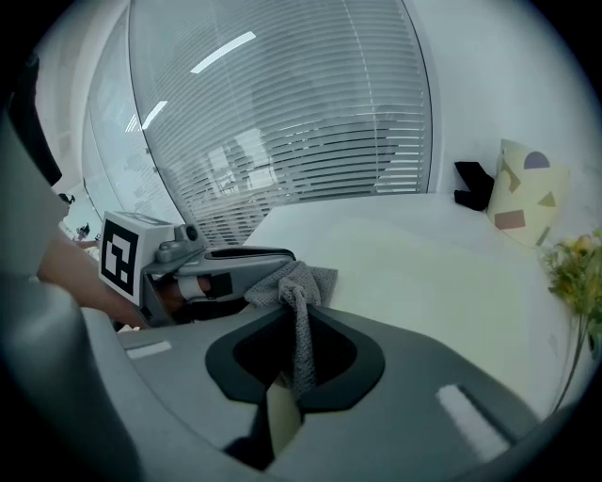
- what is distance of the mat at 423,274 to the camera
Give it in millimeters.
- Roughly 158 millimeters.
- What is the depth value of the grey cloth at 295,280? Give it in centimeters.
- Roughly 11.6 centimeters.
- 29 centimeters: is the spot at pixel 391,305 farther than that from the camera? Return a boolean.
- false
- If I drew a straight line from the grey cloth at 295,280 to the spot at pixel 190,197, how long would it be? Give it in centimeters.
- Somewhere around 76.9 centimeters.
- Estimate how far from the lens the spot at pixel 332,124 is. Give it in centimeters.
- Depth: 32.3 centimeters.
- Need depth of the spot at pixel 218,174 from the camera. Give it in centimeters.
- I'd say 48.9 centimeters.
